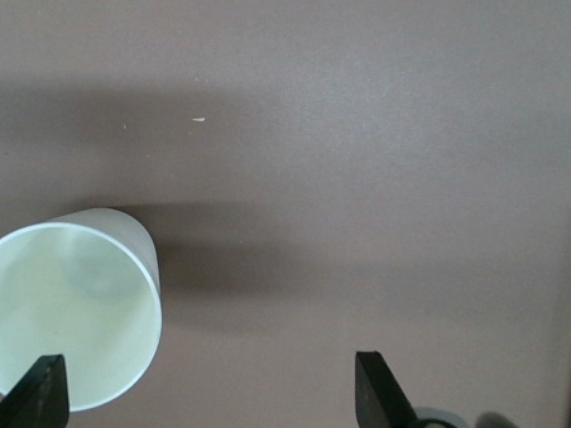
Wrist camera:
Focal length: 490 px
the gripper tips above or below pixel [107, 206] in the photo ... below
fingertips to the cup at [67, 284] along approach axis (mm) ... 100
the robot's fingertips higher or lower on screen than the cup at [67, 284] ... lower
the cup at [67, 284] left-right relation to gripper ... left
